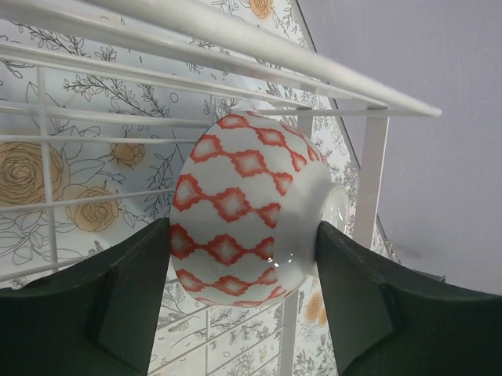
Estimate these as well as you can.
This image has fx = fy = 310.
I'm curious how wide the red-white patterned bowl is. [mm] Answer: About 73 mm.
